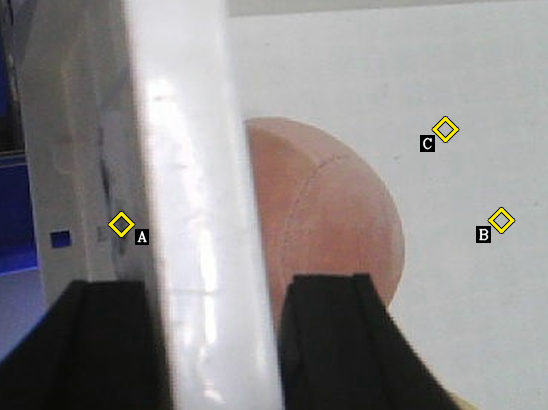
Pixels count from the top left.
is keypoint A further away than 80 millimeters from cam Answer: yes
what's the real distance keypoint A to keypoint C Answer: 287 millimeters
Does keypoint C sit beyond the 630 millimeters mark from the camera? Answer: no
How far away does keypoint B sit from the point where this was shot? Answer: 392 millimeters
